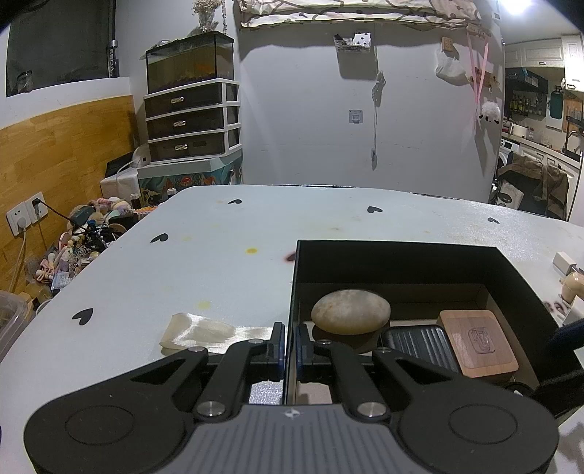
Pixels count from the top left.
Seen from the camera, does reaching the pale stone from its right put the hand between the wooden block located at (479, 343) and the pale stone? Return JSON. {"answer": "yes"}
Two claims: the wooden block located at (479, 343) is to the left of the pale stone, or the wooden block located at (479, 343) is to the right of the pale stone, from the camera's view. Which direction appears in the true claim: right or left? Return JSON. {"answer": "right"}
